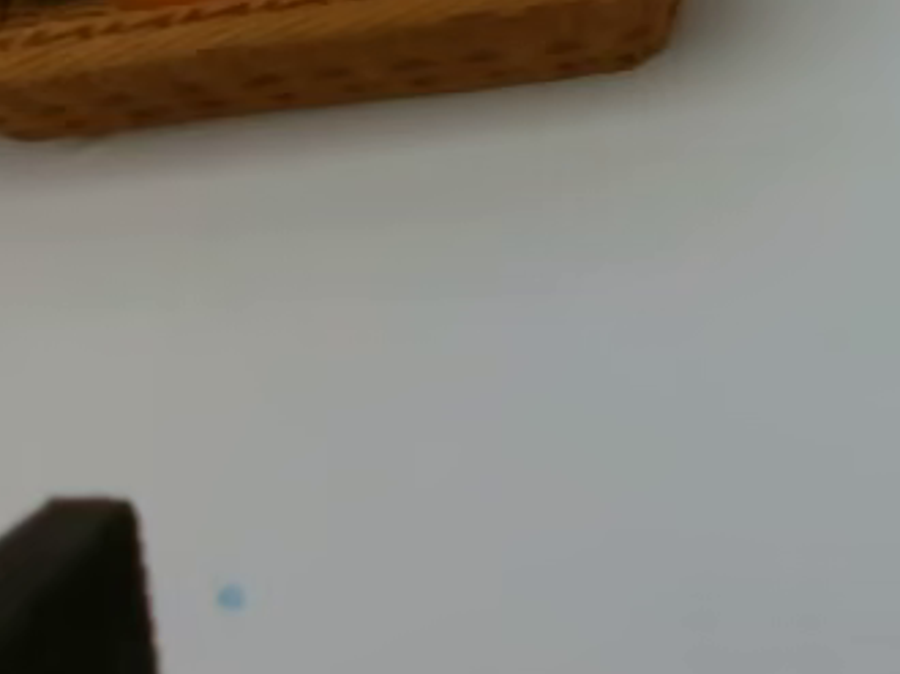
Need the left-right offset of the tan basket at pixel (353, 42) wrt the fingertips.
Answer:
0.103 m to the left
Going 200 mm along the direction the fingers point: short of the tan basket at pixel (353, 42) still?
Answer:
yes
